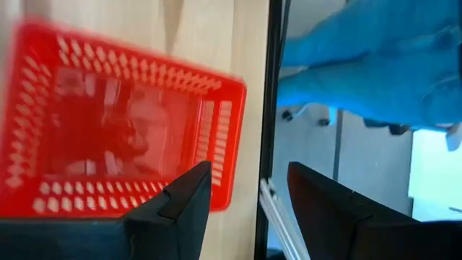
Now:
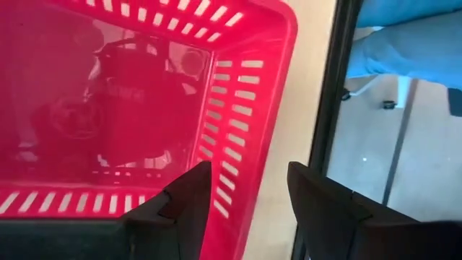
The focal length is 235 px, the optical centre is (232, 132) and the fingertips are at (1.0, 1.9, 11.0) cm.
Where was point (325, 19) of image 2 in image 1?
[260, 74]
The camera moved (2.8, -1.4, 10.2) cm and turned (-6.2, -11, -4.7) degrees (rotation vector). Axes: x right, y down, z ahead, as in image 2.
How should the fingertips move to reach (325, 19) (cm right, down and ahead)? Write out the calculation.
Match in image 1: (260, 74)
Lens distortion: small, but there's too little parallax to triangulate reliably
Estimated depth ≈ 17.5 cm
Right of the camera = (x - centre x) × depth / focal length = (325 - 232) × 17.5 / 235 = 6.9 cm
Down from the camera = (y - centre y) × depth / focal length = (19 - 132) × 17.5 / 235 = -8.4 cm
Offset = (right, down, depth) - fingertips = (6.9, -8.4, 17.5) - (1.0, 1.9, 11.0) = (5.9, -10.3, 6.5) cm
Between the fingers? no
